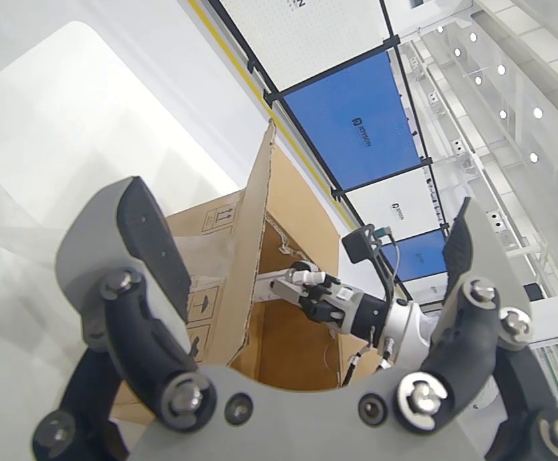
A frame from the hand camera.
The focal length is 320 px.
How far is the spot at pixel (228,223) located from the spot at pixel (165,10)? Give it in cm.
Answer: 198.2 cm
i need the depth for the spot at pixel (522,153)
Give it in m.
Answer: 6.121 m
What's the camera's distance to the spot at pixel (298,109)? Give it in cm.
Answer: 277.5 cm
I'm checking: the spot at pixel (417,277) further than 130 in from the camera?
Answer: Yes
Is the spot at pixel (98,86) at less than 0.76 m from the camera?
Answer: Yes
